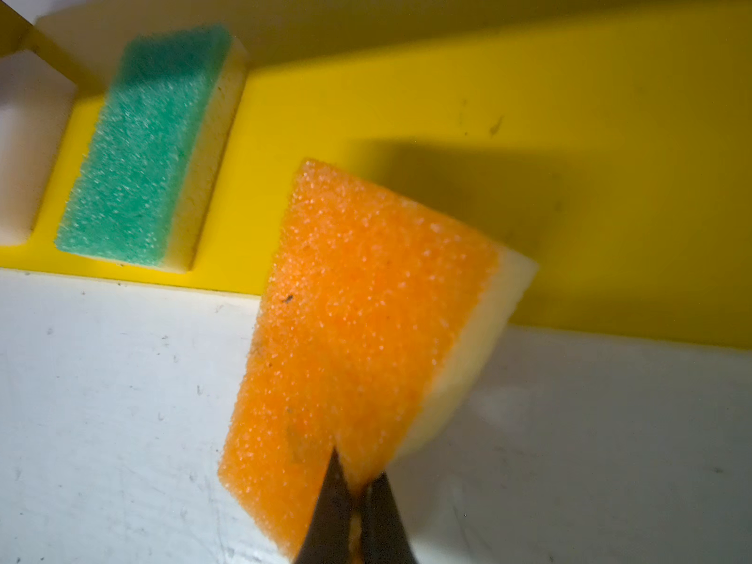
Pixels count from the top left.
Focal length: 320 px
If columns are counted from the image's left edge, is the green sponge located at x=135, y=208's column number minus the orange sponge located at x=392, y=294's negative or positive?
Answer:
negative
In top-left-origin pixel coordinates, is the y of the orange sponge located at x=392, y=294 minus the y of the green sponge located at x=135, y=208 positive or negative?
Answer:
positive
To have a horizontal scan of the image reach the green sponge located at x=135, y=208 before the orange sponge located at x=392, y=294, should it begin at the left or right edge?
Answer:
left
